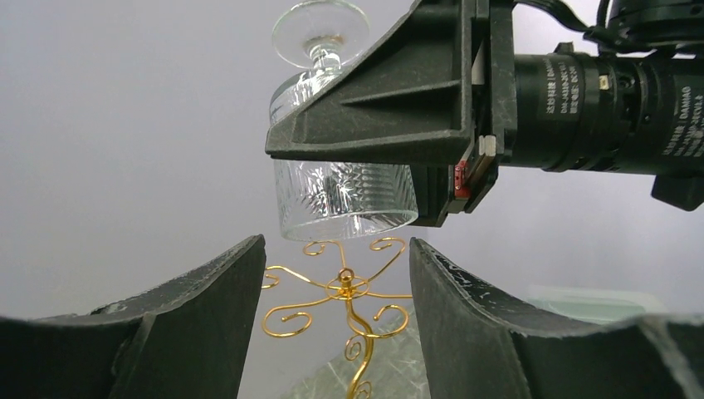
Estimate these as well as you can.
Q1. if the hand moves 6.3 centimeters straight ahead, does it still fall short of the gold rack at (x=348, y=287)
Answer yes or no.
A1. yes

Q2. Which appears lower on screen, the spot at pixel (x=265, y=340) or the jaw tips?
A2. the spot at pixel (x=265, y=340)

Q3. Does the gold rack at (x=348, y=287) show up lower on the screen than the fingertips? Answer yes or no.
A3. yes

